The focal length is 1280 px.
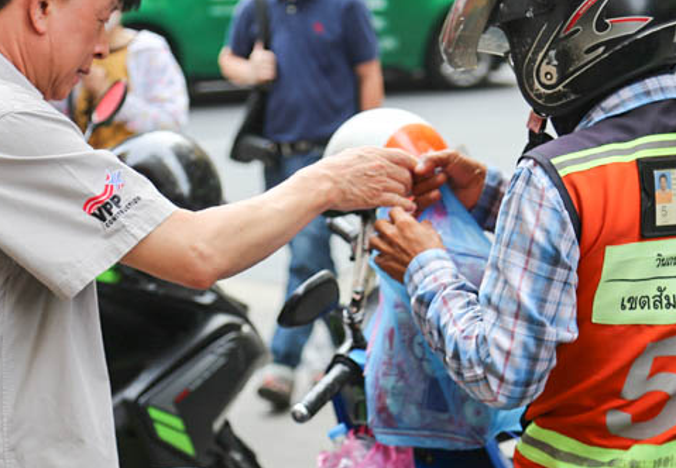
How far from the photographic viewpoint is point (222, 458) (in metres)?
3.51

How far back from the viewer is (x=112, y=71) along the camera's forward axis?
4.81 metres

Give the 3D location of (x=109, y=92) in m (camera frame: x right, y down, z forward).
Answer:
(-0.63, -0.39, 3.53)

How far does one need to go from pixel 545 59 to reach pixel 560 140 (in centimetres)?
18

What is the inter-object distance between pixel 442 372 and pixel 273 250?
1.79 feet

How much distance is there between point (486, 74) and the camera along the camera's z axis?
1336cm

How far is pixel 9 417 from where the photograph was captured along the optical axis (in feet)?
6.27

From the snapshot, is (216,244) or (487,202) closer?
(216,244)

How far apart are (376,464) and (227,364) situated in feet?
2.65

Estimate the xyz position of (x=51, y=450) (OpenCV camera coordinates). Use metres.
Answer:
(-0.43, 0.33, 1.94)

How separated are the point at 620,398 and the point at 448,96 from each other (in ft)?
35.9

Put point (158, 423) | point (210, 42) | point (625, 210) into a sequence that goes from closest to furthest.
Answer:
point (625, 210) → point (158, 423) → point (210, 42)

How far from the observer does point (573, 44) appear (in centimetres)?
211

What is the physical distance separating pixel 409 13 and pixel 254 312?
6877mm

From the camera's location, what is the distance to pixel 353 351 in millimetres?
2719

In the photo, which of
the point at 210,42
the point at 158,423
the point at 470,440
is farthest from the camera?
the point at 210,42

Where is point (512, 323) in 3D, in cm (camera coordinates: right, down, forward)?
(28, 14, 201)

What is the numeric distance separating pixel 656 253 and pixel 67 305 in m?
0.92

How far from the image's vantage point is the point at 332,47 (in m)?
5.65

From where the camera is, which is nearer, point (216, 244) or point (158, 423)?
point (216, 244)

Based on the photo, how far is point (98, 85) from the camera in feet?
14.4

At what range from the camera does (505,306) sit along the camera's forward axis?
6.61 ft

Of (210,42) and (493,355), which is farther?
(210,42)
